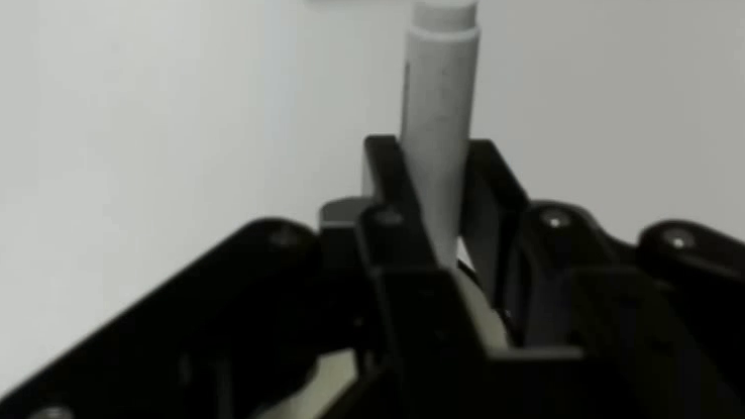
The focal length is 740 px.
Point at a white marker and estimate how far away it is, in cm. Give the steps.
Position in the image: (442, 39)
Endpoints: (402, 123), (468, 129)
Apparent size = √((468 − 402)² + (129 − 123)²) = 66 px
Physical size ≈ 1.4 cm
Depth = focal length × physical size ÷ apparent size = 740 × 1.4 ÷ 66 = 15.7 cm
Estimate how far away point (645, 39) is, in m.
0.423
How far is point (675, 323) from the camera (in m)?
0.094
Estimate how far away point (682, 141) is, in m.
0.393
